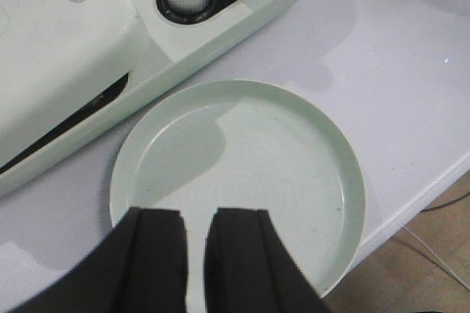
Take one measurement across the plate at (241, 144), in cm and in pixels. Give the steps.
True size ≈ 18.5 cm
Opposite edges: (111, 218), (361, 171)
Apparent size = √((361 − 111)² + (218 − 171)²) = 254 px
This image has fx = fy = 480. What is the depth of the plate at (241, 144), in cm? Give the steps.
Distance from the camera = focal length × true size ÷ apparent size = 480 × 18.5 ÷ 254 = 35.0 cm
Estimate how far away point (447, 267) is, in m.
1.136
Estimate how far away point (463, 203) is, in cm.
120.3
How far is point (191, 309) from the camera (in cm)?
32.5
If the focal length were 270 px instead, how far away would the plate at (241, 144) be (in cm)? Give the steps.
Distance from the camera = focal length × true size ÷ apparent size = 270 × 18.5 ÷ 254 = 19.7 cm
